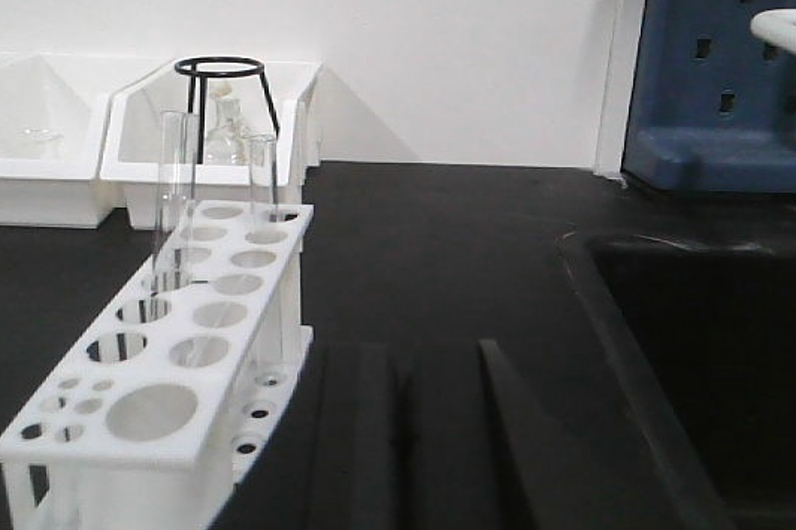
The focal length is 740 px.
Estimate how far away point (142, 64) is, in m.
0.803
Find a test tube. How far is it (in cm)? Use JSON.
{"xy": [178, 126], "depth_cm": 35.0}
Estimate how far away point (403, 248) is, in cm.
63.2
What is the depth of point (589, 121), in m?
0.829
